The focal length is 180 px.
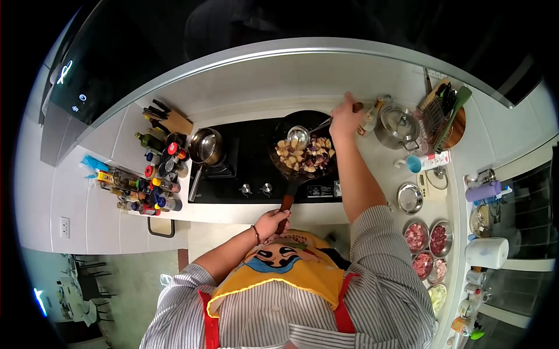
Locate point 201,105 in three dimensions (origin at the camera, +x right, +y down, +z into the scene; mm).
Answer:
(-584, -532, 984)

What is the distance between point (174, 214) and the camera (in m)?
0.878

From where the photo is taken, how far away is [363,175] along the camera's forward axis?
0.405 m

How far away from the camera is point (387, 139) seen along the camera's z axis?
0.783 meters

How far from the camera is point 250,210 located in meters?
0.774

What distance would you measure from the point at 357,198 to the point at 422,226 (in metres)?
0.577

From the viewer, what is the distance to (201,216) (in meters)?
0.819

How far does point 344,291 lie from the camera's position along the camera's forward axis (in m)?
0.215

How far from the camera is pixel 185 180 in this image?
0.869 meters

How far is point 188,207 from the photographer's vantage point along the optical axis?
83.4 centimetres

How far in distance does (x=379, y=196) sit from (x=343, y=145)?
0.505ft

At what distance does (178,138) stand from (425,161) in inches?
53.40

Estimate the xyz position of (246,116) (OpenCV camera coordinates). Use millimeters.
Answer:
(-233, -369, 878)

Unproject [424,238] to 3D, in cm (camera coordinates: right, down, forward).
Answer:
(64.7, 24.9, 67.0)

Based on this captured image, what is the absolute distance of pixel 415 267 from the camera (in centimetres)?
64.3
